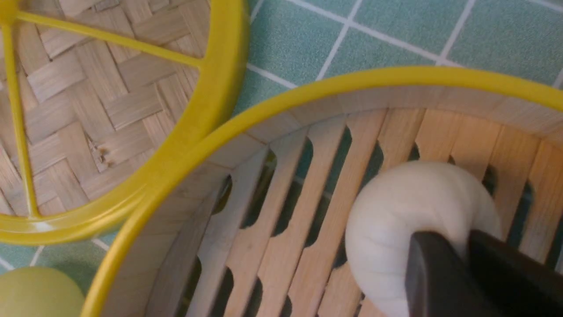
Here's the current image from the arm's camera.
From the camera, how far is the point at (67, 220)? 18.6 cm
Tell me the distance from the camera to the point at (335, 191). 16.2 cm
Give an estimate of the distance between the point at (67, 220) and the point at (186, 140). 7.0 cm
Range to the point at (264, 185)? 17.0 cm
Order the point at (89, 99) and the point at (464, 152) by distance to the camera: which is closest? the point at (464, 152)
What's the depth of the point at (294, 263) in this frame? 16.2 cm
